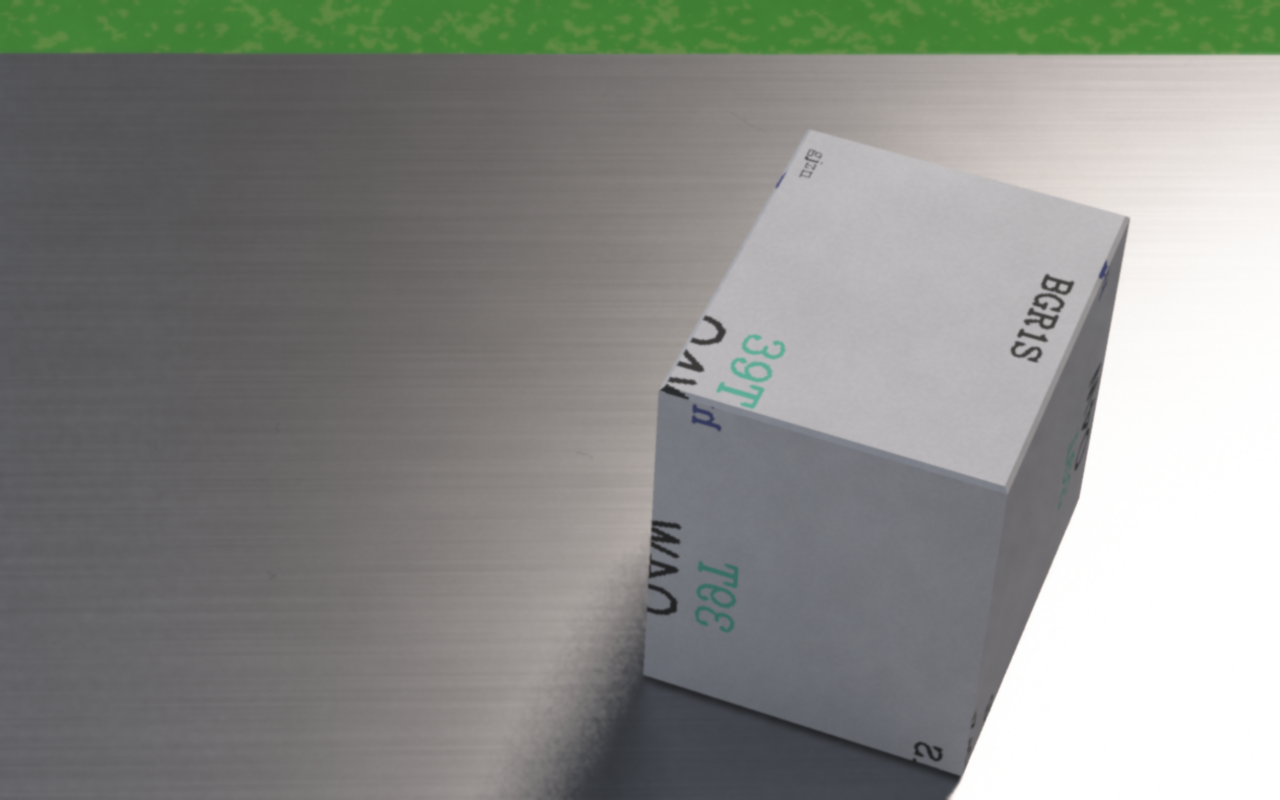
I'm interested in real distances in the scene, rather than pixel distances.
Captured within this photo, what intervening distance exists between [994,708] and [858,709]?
0.03 metres

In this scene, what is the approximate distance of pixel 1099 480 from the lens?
63.1 cm

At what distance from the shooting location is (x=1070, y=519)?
0.62m

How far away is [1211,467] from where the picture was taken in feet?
2.08

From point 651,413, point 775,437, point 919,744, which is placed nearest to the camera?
point 775,437

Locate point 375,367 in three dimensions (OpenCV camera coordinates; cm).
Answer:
(-5.1, -0.6, 64.6)

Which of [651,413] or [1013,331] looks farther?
[651,413]

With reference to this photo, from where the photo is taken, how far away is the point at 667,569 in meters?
0.57

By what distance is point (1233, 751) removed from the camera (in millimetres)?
584

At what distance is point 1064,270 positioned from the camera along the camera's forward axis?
1.858ft

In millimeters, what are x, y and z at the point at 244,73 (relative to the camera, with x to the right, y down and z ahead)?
(-84, -69, 710)

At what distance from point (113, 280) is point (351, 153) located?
0.06 meters

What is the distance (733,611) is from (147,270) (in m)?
0.16

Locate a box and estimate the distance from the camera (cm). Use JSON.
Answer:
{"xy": [878, 447], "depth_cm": 53.4}

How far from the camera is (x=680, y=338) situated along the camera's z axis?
65.5 cm

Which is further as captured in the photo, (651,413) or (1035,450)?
(651,413)

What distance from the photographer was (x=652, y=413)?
0.64 m

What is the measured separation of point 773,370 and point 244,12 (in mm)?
1660
